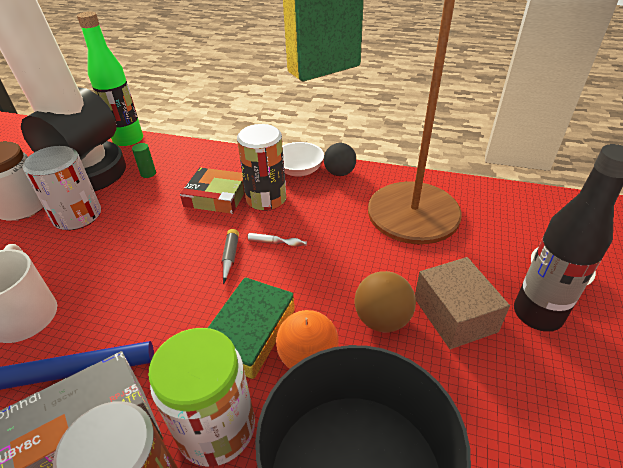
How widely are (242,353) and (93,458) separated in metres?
0.182

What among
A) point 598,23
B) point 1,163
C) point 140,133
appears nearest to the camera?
point 1,163

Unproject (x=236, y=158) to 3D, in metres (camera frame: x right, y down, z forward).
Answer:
(-0.139, -0.140, 0.841)

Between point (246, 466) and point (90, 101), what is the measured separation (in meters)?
0.611

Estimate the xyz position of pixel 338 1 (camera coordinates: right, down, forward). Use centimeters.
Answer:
(2.4, -20.7, 40.6)

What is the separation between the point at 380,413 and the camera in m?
0.471

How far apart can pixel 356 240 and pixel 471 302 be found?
0.205 m

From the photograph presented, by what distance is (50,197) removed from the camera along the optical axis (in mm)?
654

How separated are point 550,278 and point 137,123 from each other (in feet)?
2.481

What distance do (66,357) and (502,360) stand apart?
1.611ft

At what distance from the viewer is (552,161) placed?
2.206m

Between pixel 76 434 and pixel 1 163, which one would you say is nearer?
pixel 76 434

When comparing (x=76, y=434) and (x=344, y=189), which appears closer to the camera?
(x=76, y=434)

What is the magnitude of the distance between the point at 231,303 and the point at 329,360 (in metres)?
0.166

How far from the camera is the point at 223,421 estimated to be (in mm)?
389

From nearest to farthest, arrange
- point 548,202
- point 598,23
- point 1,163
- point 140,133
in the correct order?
1. point 1,163
2. point 548,202
3. point 140,133
4. point 598,23

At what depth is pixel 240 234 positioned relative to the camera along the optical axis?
68.7 cm

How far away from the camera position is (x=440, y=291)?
1.734 ft

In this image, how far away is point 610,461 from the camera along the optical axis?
0.435 m

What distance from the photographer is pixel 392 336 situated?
21.48 inches

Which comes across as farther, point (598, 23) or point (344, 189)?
point (598, 23)

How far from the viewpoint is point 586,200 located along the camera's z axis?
0.441m

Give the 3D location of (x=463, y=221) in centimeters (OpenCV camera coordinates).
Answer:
(23.3, -1.9, 69.7)
